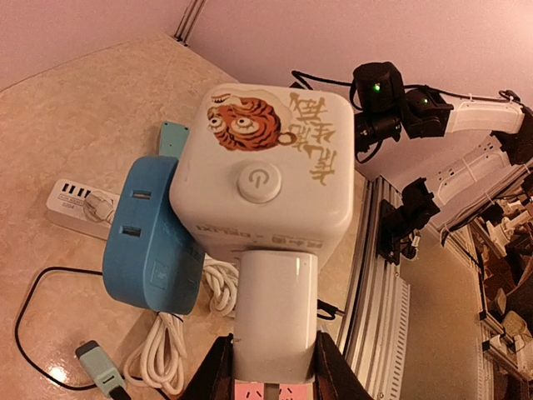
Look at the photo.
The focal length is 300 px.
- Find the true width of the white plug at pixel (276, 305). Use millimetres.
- I'd put it at 26 millimetres.
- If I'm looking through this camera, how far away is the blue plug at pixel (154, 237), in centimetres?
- Roughly 8.5 centimetres.
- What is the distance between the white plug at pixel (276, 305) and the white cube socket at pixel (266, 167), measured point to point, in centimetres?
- Straight line: 4.1 centimetres.
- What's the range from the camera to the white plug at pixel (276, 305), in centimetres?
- About 8.5 centimetres from the camera.
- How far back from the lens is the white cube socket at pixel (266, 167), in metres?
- Estimated at 0.084 metres.
